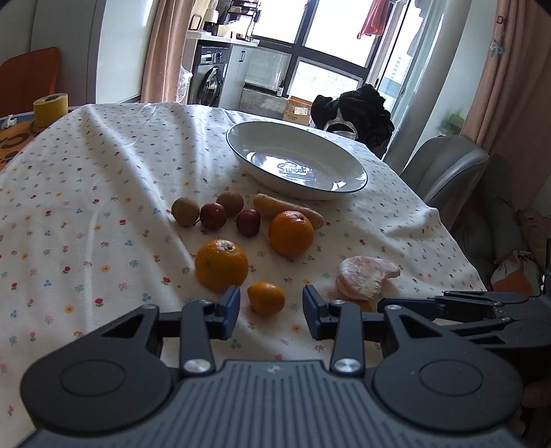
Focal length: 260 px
which farther the point at column 451, row 319 or the point at column 476, row 260: The point at column 476, row 260.
3D dist the point at column 476, row 260 to the point at column 420, row 152: 66 cm.
the point at column 304, row 203 depth estimate: 32 cm.
lens-to-point at column 453, row 229 distance: 120 cm.
measured depth of the point at column 420, row 152: 116 cm.
the point at column 453, row 229 to the point at column 451, row 319 dist: 136 cm.
